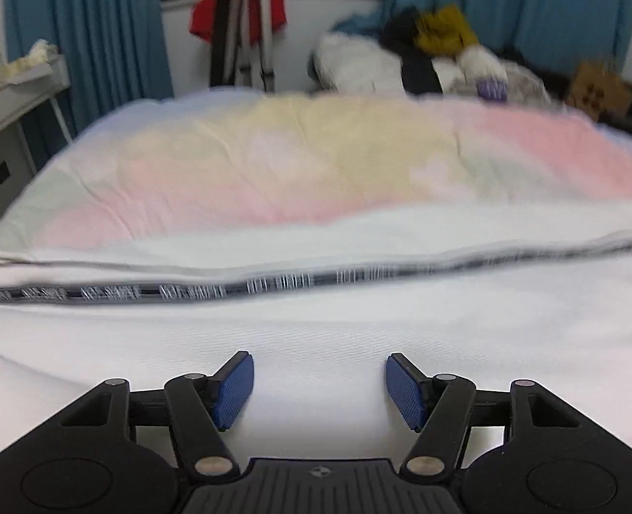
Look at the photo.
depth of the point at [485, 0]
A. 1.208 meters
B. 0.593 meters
A.
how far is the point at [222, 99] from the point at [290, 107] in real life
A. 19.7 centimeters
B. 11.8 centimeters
B.
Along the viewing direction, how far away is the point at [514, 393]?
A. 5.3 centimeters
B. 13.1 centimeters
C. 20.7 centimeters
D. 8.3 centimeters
D.
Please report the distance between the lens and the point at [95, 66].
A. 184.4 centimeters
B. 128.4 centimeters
B.
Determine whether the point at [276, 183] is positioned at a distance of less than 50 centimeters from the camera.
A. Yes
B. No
A.
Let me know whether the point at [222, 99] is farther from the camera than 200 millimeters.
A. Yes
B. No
A.
